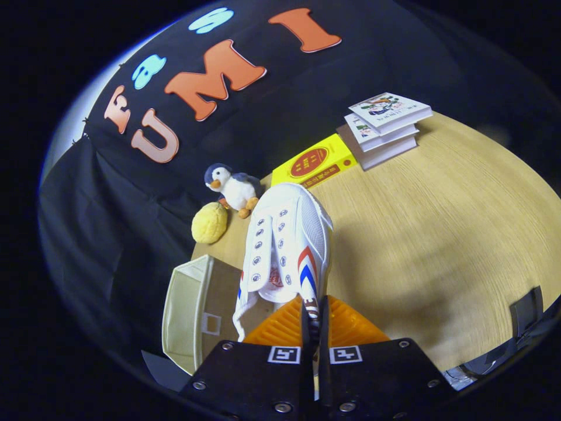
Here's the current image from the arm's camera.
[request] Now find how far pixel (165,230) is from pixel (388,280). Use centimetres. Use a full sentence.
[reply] The vector from pixel (388,280) to pixel (165,230) has a length of 121.2 cm.
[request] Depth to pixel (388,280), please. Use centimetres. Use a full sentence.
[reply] Measured from the camera, pixel (388,280) is 23.7 cm away.
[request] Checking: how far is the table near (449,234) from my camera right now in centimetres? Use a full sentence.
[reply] From the lens, the table near (449,234) is about 20.6 cm away.
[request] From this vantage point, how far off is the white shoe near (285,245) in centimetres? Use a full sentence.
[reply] The range from the camera to the white shoe near (285,245) is 15.4 cm.
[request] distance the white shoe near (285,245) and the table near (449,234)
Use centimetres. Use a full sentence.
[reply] The actual distance between the white shoe near (285,245) and the table near (449,234) is close to 25.5 cm.
